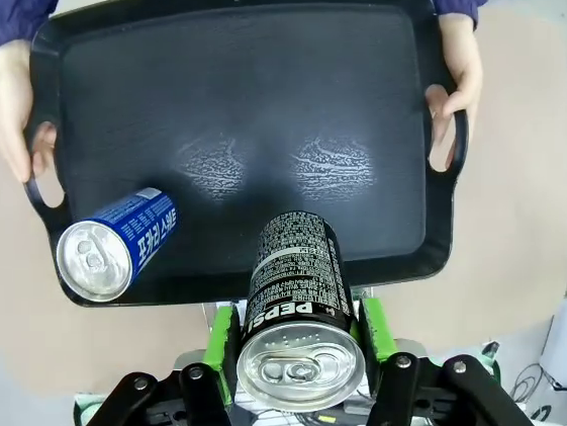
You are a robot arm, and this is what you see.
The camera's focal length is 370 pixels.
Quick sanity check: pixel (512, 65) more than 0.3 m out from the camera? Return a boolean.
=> True
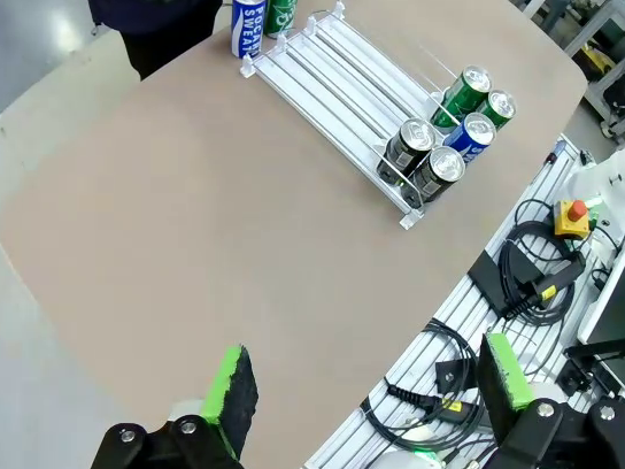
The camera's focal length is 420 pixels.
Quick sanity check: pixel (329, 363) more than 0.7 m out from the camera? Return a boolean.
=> False
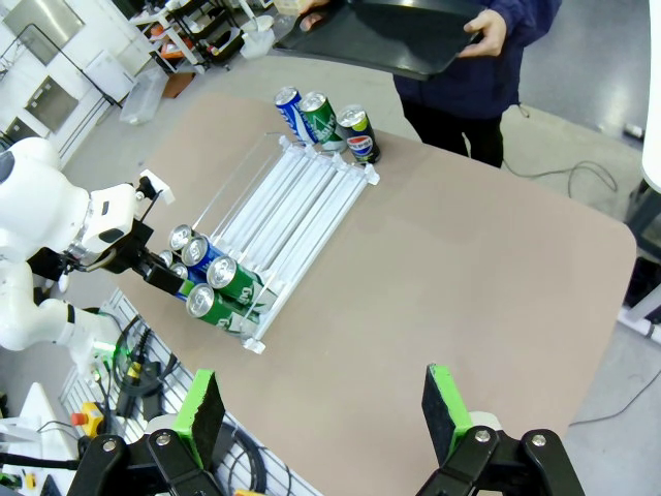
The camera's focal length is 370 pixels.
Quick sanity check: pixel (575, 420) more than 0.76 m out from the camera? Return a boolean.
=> True
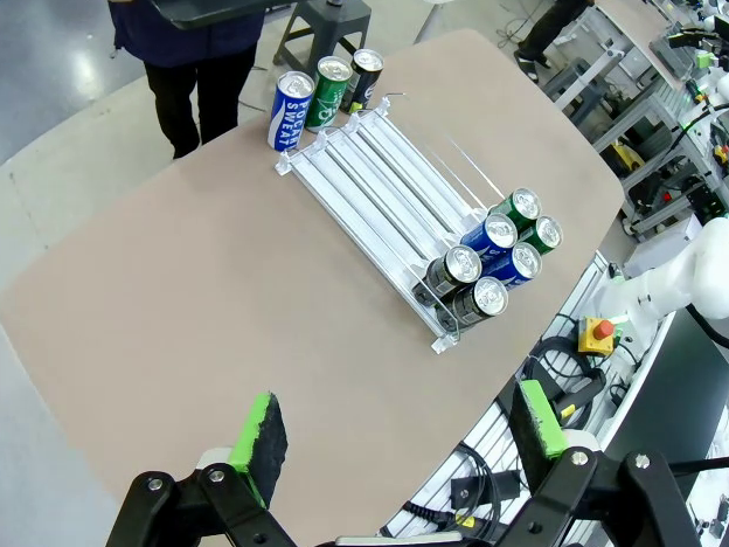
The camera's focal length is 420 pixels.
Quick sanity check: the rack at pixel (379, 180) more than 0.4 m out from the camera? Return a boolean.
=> True
